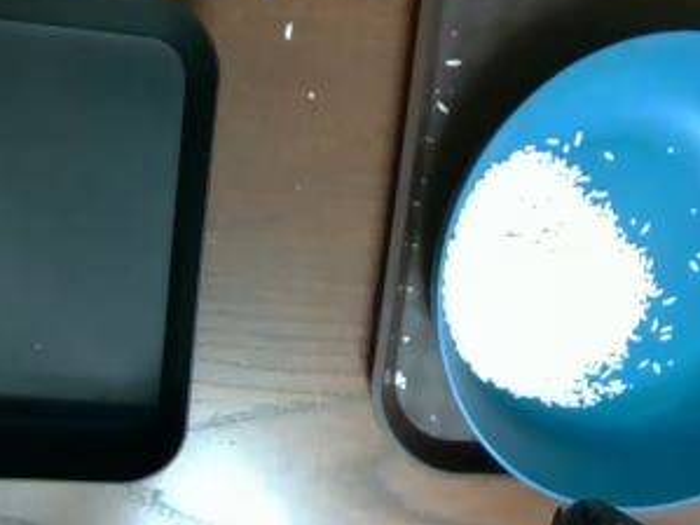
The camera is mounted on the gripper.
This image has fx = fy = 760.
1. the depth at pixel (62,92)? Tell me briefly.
293 mm or so.
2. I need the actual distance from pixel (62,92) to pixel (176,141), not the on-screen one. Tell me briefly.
49 mm or so.
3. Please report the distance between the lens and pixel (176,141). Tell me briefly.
Close to 309 mm.
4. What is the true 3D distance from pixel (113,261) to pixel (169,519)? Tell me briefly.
About 123 mm.
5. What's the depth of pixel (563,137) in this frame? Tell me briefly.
Somewhere near 349 mm.
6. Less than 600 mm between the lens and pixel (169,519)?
yes
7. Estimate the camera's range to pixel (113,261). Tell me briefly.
Around 311 mm.
